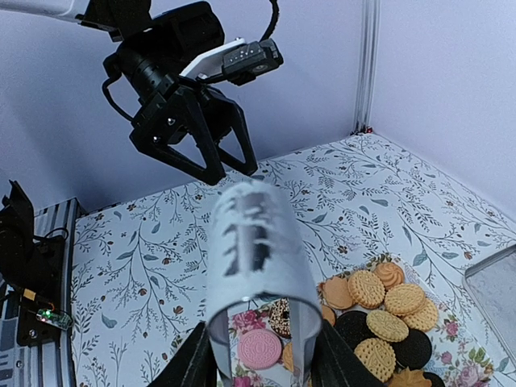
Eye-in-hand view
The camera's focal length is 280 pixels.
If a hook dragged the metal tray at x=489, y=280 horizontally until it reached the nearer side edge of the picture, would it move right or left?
right
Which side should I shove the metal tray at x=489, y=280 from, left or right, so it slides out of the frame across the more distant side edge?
right
